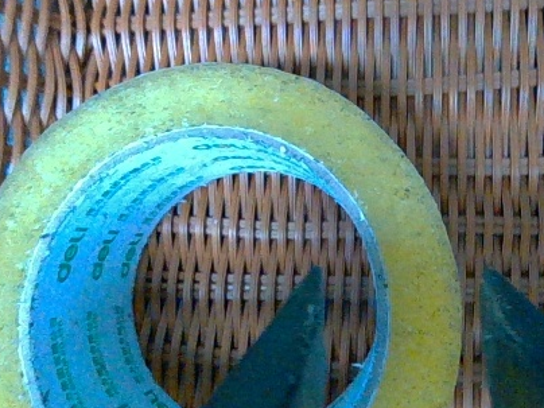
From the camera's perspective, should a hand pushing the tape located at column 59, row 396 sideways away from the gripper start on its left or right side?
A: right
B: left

A

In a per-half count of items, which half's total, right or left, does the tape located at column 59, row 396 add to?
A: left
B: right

A

